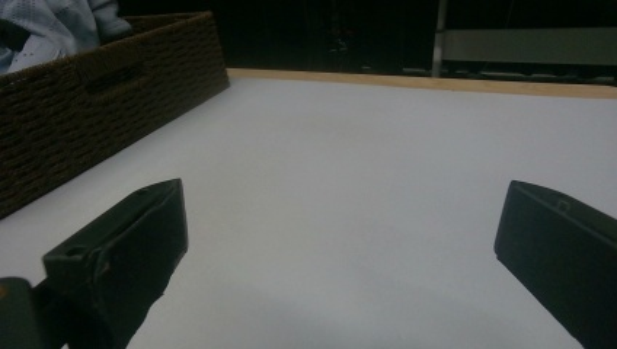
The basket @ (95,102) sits 36.7 cm from the camera.
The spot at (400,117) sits 38.3 cm from the camera.
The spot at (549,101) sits 36.7 cm from the camera.
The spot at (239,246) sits 24.6 cm from the camera.
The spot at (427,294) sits 19.4 cm from the camera.
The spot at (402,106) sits 40.4 cm from the camera.
